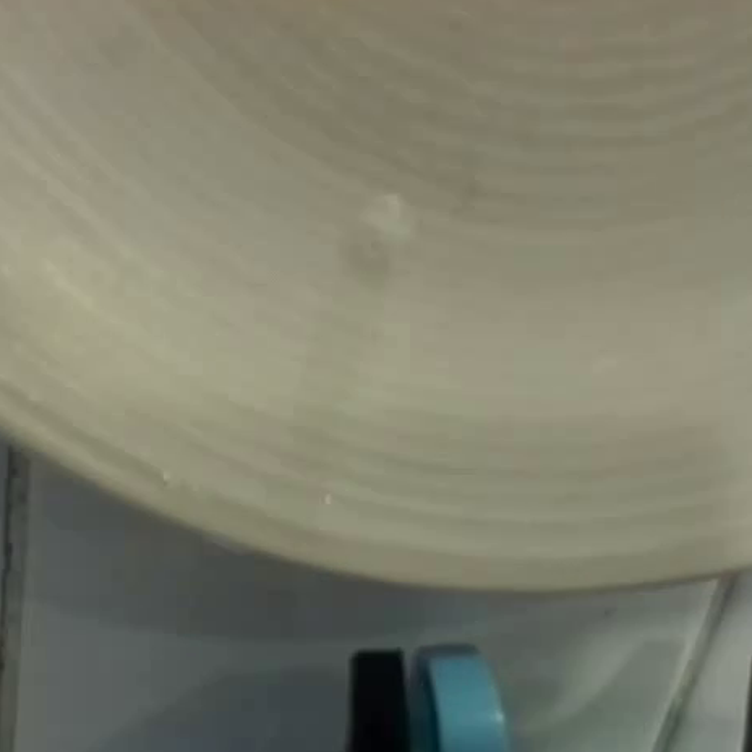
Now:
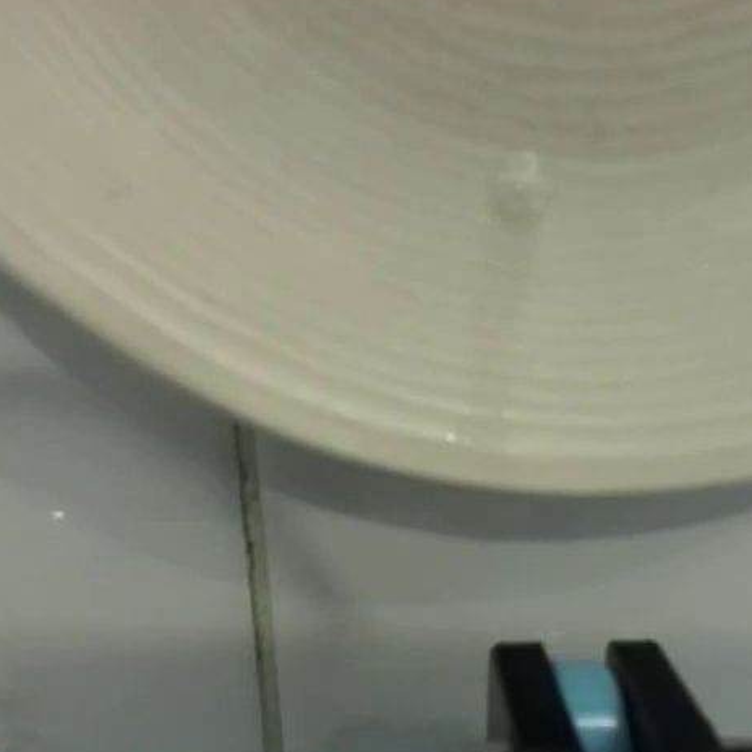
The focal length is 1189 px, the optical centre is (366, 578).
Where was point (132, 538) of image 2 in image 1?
out of view
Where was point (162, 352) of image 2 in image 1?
out of view
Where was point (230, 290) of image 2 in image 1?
[30, 293]
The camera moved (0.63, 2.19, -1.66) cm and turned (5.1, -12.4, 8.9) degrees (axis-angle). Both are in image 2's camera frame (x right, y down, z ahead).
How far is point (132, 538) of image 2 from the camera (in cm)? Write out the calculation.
In image 1: out of view, so can't triangulate
Depth by eye ≈ 19.3 cm
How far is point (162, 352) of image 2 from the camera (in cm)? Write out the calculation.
In image 1: out of view, so can't triangulate
Depth by eye ≈ 15.0 cm
